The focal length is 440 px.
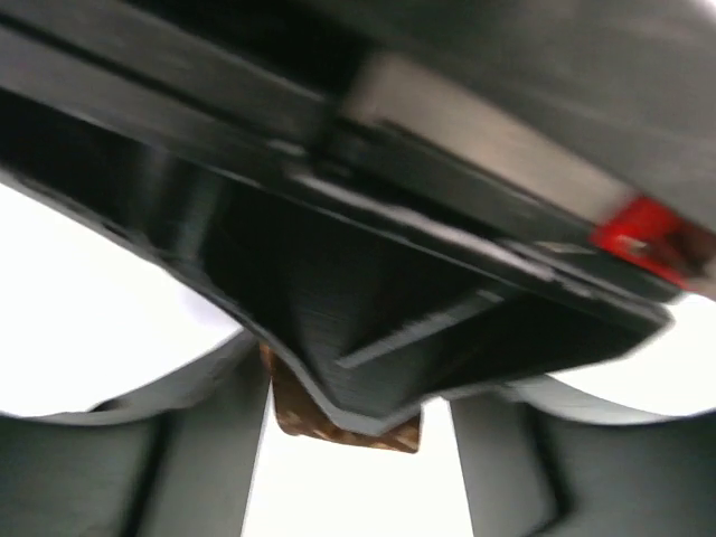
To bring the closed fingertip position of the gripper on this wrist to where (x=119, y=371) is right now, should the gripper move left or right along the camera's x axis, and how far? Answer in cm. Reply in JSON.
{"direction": "left", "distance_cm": 8.8}

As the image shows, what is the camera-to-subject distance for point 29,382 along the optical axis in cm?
16.5

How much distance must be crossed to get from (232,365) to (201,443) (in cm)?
2.3

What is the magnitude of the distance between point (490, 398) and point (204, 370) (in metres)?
0.061

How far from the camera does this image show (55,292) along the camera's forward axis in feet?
0.502

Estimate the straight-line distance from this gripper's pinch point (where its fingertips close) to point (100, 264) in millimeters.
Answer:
91

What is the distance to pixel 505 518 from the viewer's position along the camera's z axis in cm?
8.2

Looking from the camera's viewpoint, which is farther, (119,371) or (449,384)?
(119,371)

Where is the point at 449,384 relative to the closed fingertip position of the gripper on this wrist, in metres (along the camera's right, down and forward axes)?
(0.018, 0.003, -0.069)

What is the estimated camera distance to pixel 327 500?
17.7cm

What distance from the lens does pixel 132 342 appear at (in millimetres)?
157

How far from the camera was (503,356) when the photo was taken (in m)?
0.071

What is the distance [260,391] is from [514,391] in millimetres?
69

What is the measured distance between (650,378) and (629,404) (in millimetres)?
12

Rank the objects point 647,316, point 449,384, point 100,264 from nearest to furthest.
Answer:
point 647,316 → point 449,384 → point 100,264

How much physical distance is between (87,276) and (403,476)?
0.140m

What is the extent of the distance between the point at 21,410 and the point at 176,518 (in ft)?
0.458

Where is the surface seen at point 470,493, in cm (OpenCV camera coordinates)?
(2.7, 5.4, 10.7)

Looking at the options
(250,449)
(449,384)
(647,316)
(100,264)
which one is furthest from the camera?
(100,264)

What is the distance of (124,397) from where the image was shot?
0.081m

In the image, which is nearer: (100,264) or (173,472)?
(173,472)

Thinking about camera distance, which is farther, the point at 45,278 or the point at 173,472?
the point at 45,278

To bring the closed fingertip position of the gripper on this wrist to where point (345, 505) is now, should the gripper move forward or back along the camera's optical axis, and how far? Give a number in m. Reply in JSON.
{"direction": "forward", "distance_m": 0.028}

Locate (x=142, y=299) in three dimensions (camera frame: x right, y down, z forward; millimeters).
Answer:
(-77, 10, 153)

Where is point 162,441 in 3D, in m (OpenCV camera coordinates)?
(-0.029, 0.025, 0.064)

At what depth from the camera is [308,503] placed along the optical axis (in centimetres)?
17.8

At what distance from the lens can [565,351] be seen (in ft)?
0.211
